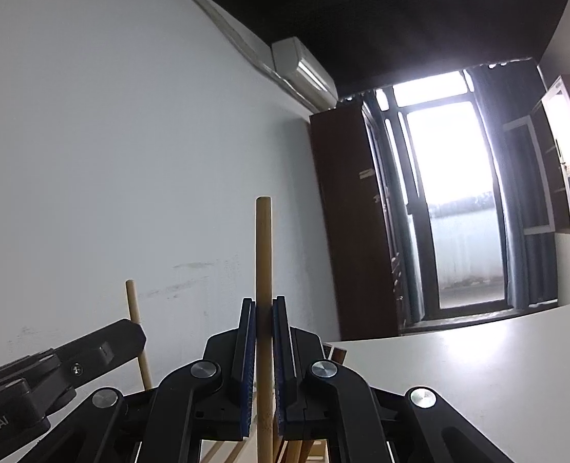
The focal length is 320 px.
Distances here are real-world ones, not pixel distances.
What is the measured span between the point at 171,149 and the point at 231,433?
1.07m

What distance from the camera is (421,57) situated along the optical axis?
2424 millimetres

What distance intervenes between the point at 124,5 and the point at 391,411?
133.1 cm

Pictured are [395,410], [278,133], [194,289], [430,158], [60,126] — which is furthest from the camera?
[430,158]

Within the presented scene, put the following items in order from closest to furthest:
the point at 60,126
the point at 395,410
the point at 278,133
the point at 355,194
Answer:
1. the point at 395,410
2. the point at 60,126
3. the point at 278,133
4. the point at 355,194

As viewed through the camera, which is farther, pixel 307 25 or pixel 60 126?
pixel 307 25

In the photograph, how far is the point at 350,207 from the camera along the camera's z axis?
2147 millimetres

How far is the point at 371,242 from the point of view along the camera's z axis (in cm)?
209.3

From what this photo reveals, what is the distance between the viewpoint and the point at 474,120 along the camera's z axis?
262.2 centimetres

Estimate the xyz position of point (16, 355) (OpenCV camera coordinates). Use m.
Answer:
(-0.565, 0.263, 0.446)

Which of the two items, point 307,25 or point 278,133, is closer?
point 278,133

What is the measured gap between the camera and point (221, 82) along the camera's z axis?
1369 mm

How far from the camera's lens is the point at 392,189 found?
2.83 meters

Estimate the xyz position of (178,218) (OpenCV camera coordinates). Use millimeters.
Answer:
(-350, -44, 999)

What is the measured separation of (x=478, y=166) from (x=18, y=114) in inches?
132.02

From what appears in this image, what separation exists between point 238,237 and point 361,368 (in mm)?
818

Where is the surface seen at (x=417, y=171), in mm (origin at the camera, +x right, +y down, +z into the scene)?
(1348, -611, 2970)

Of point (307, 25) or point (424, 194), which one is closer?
point (307, 25)

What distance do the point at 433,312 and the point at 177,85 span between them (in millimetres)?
2963

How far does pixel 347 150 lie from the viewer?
2146mm

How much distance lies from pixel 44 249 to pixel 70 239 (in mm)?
75

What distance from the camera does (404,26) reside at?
2128 millimetres

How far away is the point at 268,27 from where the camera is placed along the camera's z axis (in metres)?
1.96
